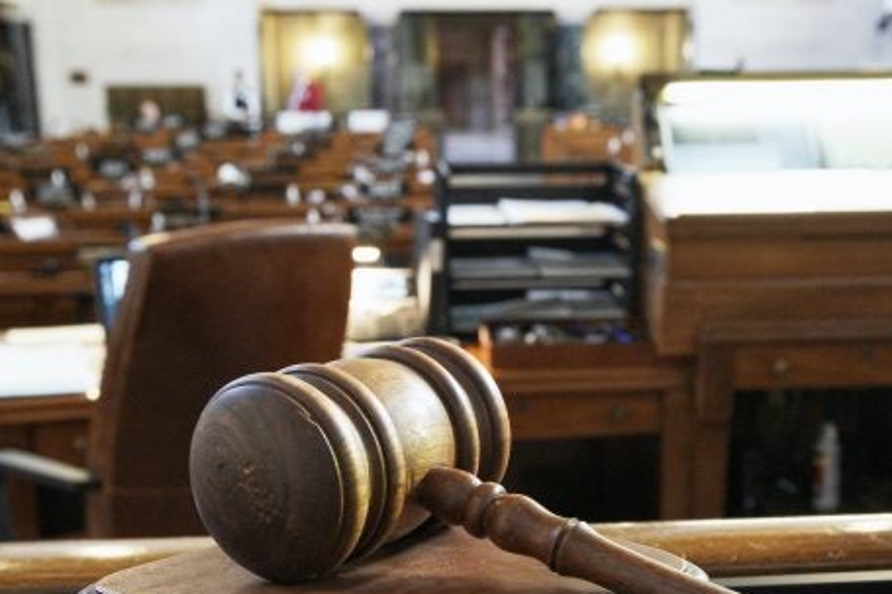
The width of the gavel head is 0.05 m.
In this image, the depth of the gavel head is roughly 0.55 m.
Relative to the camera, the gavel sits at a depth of 0.59 m.
